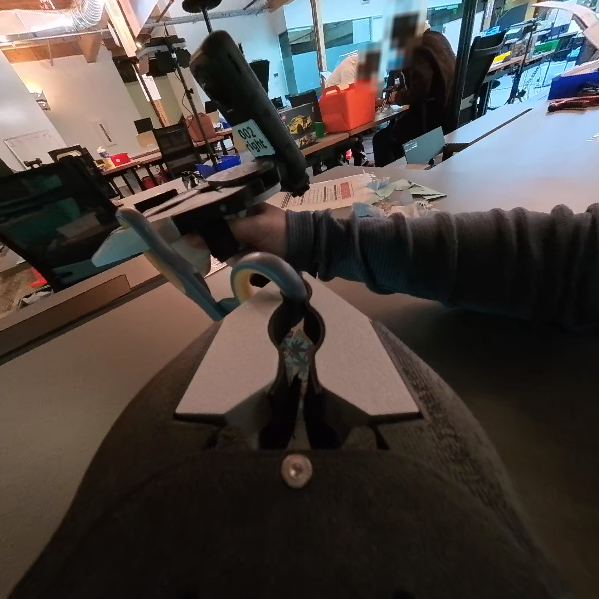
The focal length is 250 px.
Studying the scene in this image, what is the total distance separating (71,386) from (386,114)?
2.960 m

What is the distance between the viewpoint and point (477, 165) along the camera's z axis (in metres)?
0.759

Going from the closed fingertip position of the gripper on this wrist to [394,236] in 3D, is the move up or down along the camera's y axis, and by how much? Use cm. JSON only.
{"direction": "up", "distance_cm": 4.1}

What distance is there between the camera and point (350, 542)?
0.136 feet

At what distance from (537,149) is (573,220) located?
0.845 metres

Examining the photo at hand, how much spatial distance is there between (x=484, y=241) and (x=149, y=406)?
25.5cm

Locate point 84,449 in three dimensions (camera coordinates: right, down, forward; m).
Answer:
(-0.202, 0.141, 0.236)

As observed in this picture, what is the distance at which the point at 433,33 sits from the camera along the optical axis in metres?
1.776

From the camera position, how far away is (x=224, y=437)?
5.9cm

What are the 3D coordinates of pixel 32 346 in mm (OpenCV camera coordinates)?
(-408, 72, 384)

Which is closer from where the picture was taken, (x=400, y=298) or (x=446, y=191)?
(x=400, y=298)

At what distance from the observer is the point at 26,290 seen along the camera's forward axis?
273.7 centimetres

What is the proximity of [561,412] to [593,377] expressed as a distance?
1.77 inches

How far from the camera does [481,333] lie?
243mm

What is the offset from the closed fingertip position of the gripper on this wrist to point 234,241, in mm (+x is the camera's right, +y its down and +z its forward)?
(-53, -33, 54)

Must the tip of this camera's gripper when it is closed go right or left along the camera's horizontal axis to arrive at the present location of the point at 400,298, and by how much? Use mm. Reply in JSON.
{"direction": "right", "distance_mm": 122}

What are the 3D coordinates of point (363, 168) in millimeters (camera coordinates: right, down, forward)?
(189, -387, 744)

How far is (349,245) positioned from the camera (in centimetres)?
22.7

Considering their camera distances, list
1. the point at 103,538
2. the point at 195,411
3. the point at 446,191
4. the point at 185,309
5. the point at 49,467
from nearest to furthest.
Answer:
the point at 103,538 < the point at 195,411 < the point at 49,467 < the point at 185,309 < the point at 446,191

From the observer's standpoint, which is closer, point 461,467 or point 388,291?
point 461,467

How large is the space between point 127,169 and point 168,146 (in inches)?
24.52

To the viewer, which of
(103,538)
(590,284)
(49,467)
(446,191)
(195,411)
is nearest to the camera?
(103,538)

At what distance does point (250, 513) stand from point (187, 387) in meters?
0.037

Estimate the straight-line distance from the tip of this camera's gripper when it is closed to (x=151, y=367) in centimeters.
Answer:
24.9

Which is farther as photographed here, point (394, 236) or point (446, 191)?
point (446, 191)

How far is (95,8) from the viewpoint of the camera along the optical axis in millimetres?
4026

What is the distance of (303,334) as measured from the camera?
0.289m
